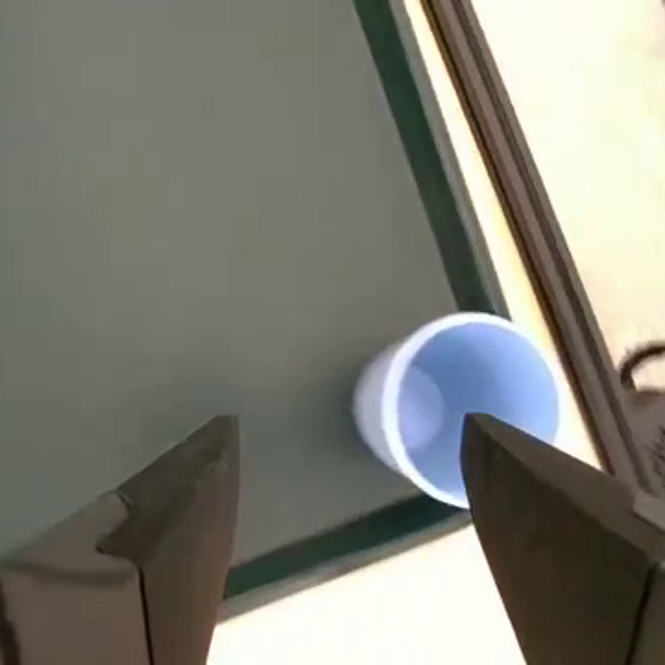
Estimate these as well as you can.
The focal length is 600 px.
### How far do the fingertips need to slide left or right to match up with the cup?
Right 72 mm

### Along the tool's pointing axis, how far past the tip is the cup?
164 mm

